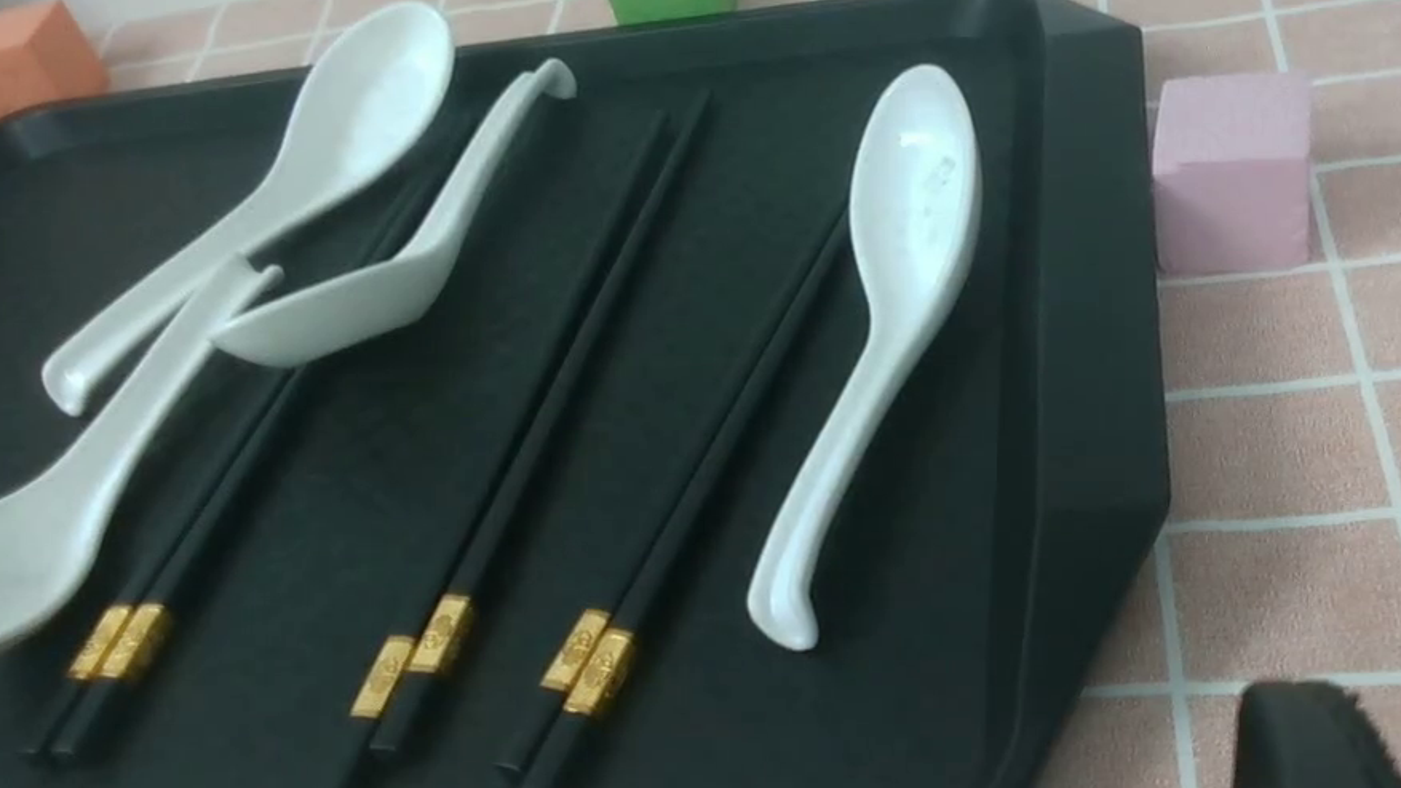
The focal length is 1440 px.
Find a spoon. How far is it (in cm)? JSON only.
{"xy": [917, 151], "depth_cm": 38.9}
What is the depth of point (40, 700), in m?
0.345
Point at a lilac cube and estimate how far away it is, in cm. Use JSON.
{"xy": [1237, 115], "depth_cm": 36.5}
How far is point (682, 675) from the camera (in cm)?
31.3
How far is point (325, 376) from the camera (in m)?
0.411
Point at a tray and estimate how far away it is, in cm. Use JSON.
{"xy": [825, 771], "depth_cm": 29.0}
